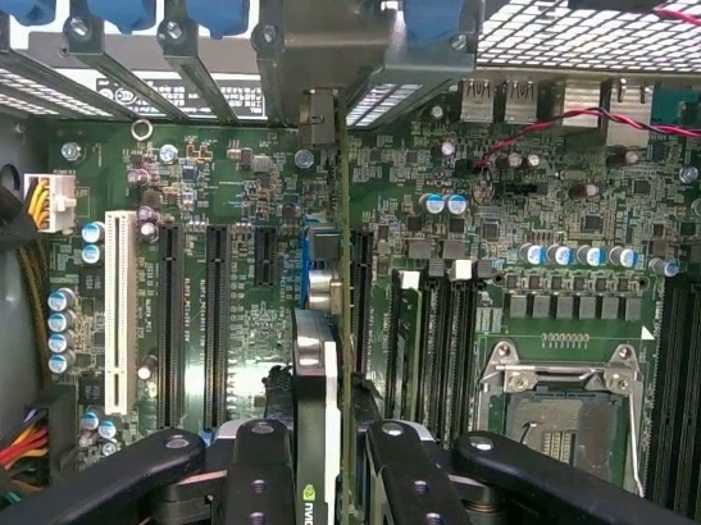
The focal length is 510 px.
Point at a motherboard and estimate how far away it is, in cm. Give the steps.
Pixel: (506, 284)
Edges: (52, 263), (664, 292)
Span in the image = sqrt((664 - 52)**2 + (292 - 263)**2) = 613 px
True span ~ 27.3 cm
Depth = focal length * true span / span in the image = 510 * 27.3 / 613 = 22.7 cm
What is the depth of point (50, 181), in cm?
19.4
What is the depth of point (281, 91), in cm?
14.6
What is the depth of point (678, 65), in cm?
17.4
